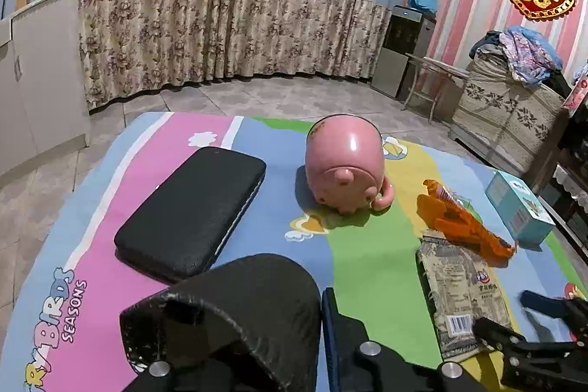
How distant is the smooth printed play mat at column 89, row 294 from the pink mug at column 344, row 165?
approx 221 mm
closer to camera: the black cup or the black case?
I'd say the black cup.
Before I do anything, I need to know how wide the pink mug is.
My estimate is 74 mm.
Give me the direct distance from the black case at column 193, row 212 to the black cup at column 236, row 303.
146 mm or so.
